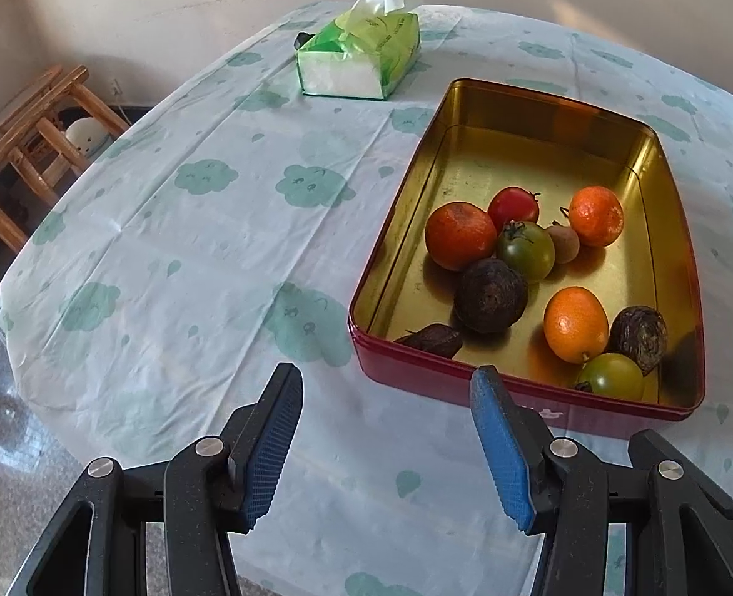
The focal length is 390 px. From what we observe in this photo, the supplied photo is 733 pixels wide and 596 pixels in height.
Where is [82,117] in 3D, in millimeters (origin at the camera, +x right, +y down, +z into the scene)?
(-1710, -1022, 1630)

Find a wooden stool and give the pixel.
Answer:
(32, 129)

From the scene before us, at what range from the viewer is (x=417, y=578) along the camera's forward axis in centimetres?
14.4

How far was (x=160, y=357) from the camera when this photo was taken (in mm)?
217

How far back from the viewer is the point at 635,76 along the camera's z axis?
0.365m

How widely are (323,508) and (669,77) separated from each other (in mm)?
667

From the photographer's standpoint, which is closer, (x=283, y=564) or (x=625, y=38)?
(x=283, y=564)

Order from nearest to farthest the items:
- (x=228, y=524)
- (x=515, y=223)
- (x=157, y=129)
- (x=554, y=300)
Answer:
(x=228, y=524), (x=554, y=300), (x=515, y=223), (x=157, y=129)

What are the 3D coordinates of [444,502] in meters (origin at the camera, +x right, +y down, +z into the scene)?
(0.036, 0.098, 0.163)

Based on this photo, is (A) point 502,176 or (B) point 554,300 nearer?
(B) point 554,300

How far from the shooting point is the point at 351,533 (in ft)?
0.524

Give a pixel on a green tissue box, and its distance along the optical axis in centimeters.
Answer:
[361,57], 30.7 centimeters

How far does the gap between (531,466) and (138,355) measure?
0.236 metres

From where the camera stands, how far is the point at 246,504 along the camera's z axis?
69 mm

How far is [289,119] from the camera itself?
0.337 m

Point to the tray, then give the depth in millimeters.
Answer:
(539, 113), 264 millimeters

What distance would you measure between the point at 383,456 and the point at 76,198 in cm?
39.5

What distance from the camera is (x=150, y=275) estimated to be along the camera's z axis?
25.2 cm

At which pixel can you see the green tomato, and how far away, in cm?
(611, 377), 15.3 cm

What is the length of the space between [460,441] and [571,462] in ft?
0.375

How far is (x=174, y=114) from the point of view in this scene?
0.378m
